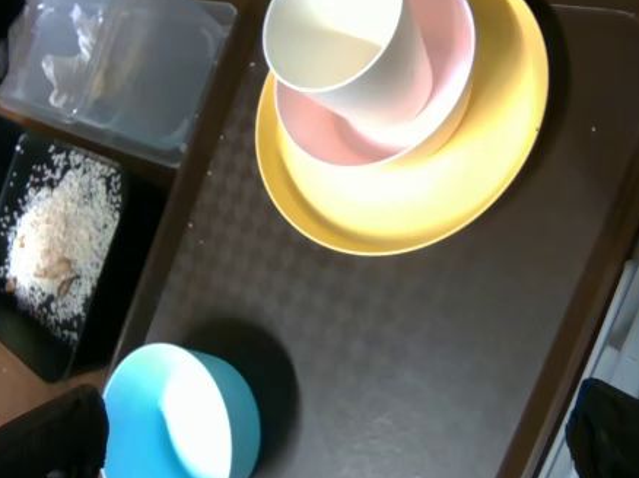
[request] If the gripper wants to steer clear of the dark brown tray seen at column 429, row 340, which way should it move laterally?
A: right B: left
[reply] B
[request] With respect to the image's vertical axis, is the dark brown tray seen at column 429, row 340 displaced down or up from the white cup seen at column 342, row 37?
A: up B: down
[reply] B
[request] Would the fingertips overshoot the white cup seen at column 342, row 37 if the gripper advanced 25cm?
A: Yes B: No
[reply] A
